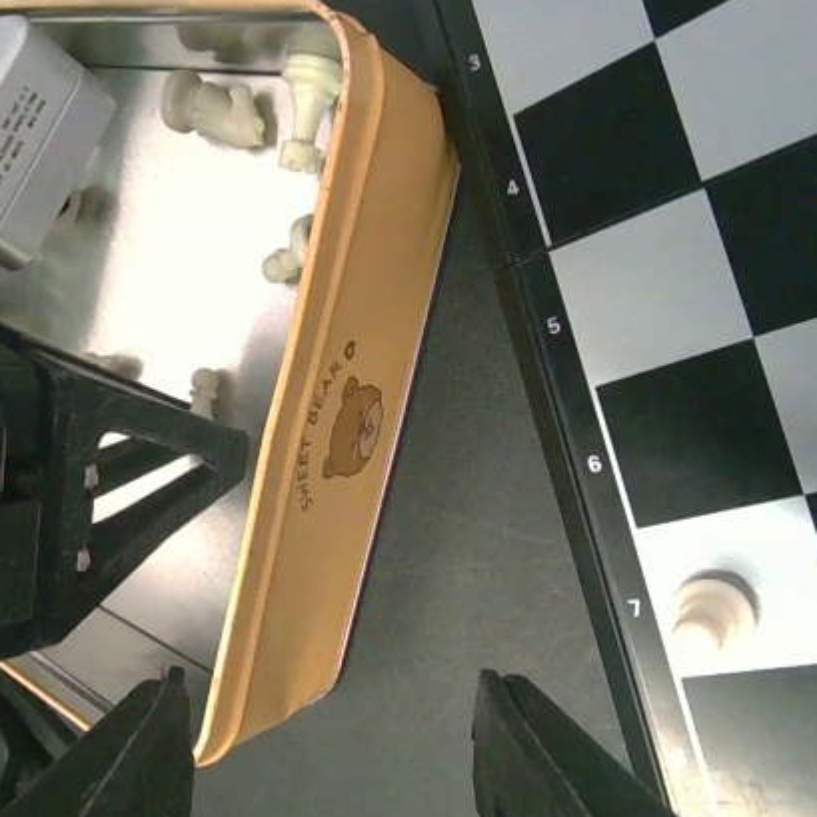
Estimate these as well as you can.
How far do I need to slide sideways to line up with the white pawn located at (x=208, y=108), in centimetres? 3.5 centimetres left.
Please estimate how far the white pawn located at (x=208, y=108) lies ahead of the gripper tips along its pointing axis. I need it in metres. 0.173 metres.
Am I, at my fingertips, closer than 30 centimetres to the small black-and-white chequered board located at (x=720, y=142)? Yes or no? Yes.
